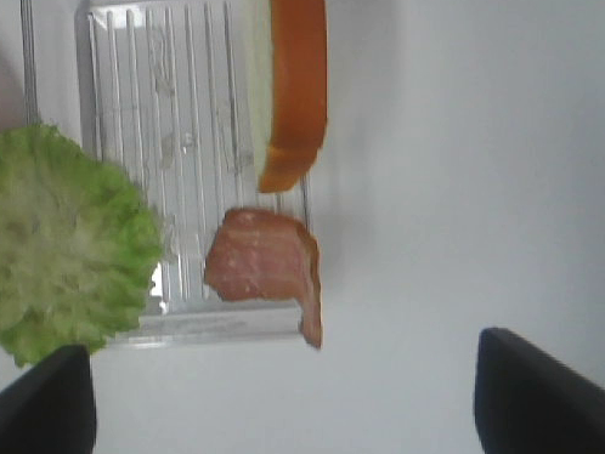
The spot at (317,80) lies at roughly 16.4 centimetres from the camera.
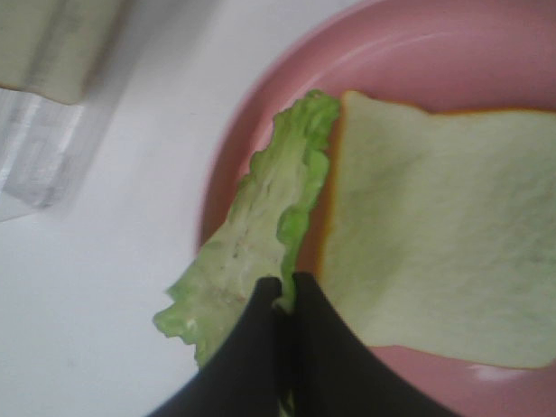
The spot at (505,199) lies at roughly 16.5 centimetres from the camera.
